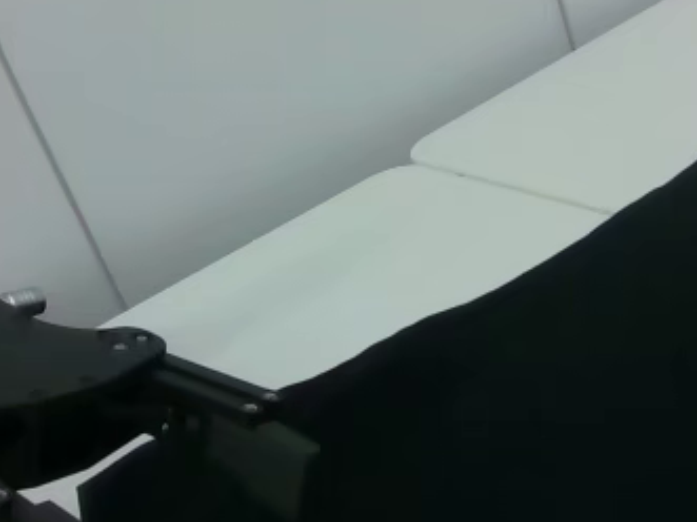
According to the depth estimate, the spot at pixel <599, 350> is 0.559 meters from the camera.
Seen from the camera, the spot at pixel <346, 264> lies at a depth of 0.742 meters.
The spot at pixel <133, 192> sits 0.846 meters from the camera.
